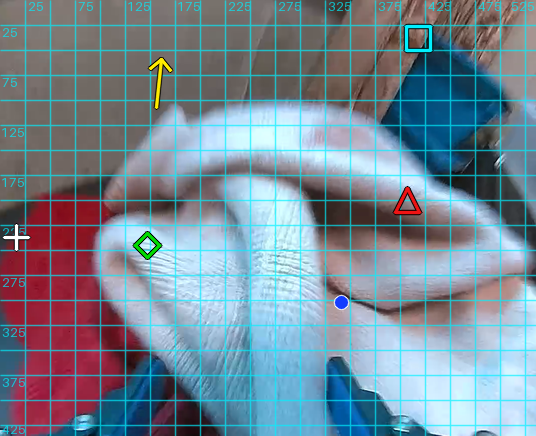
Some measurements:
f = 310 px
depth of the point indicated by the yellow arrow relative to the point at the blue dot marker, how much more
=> About 30.6 centimeters
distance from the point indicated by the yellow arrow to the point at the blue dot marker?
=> About 50.5 centimeters
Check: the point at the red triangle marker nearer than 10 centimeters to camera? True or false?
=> False
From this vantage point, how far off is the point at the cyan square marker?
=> About 46.0 centimeters
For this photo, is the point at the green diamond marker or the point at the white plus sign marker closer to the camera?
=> The point at the green diamond marker
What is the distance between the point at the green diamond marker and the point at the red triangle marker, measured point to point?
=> About 12.8 centimeters
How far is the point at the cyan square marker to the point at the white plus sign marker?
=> About 68.0 centimeters
